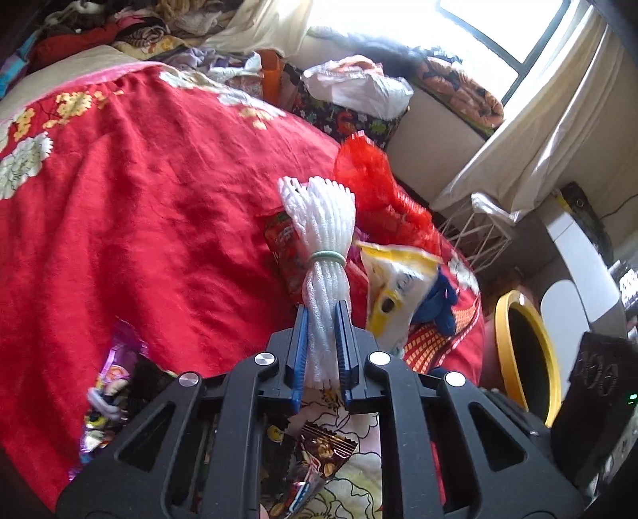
Prompt: how far is it the point at 238,246 to the bed near 139,199
Measure in mm.
Response: 80 mm

Prompt: how far is it the point at 179,103 to the point at 212,400
Measure in mm.
Response: 333 mm

Prompt: how far is it the point at 217,233 to the point at 154,163
Measure in mm.
Response: 98 mm

Prompt: how far is it the point at 168,211 to the point at 163,315
Measure in mm.
Response: 81 mm

Prompt: Given 200 mm, is the bed near 139,199 nearer the camera than that? Write 1 for yes and 0 for no.
Response: 1

